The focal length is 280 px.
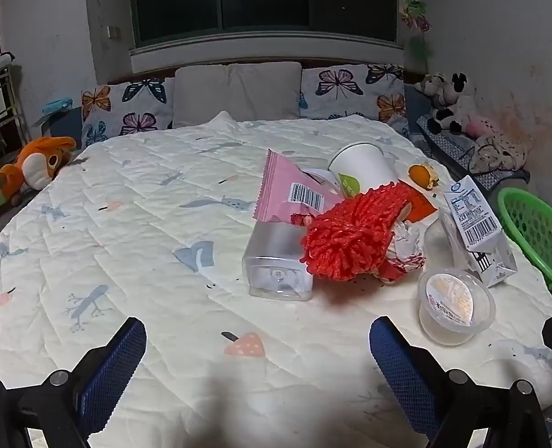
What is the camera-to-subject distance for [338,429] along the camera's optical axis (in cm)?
13.4

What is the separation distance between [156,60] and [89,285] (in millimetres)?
2039

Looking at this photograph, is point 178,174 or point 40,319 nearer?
point 40,319

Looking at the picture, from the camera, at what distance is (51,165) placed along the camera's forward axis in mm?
437

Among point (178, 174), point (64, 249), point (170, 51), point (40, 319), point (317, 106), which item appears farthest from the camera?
point (170, 51)

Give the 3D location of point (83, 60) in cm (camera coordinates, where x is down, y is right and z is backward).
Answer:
(-97.8, -107.6, -111.8)

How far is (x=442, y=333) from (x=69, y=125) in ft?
5.698

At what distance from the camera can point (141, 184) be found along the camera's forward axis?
398mm

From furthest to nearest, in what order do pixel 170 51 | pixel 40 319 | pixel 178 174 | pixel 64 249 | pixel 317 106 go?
pixel 170 51 > pixel 317 106 > pixel 178 174 > pixel 64 249 > pixel 40 319

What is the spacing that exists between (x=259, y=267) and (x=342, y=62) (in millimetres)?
1393

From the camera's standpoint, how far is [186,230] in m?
0.297

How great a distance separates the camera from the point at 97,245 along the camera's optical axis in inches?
10.98

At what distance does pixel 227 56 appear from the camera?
1.713 metres

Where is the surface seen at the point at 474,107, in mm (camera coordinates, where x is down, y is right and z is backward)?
(-592, 997, -1041)

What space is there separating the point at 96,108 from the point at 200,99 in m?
0.522

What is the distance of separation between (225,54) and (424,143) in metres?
1.433

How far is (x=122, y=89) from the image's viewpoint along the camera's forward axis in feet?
3.438

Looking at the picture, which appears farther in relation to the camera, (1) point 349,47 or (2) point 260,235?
(1) point 349,47

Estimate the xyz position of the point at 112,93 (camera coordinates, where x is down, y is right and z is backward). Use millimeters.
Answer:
(-630, -748, -1043)

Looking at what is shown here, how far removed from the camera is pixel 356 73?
1134mm

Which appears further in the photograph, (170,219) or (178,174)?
(178,174)

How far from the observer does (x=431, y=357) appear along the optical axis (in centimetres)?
7.5

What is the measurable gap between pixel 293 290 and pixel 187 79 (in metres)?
1.231
